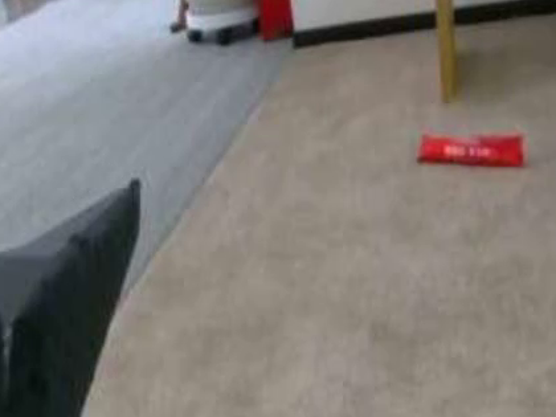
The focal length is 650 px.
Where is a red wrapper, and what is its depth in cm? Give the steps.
Position in the image: (473, 151)
Opposite edges: (420, 151), (523, 151)
Size in pixels = 523 - 420 = 103 px
Real size: about 21.0 cm
Distance from the camera = focal length * real size / size in pixels = 650 * 21.0 / 103 = 132.5 cm
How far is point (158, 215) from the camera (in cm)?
140.5
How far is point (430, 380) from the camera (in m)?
0.861
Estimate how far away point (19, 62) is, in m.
2.897
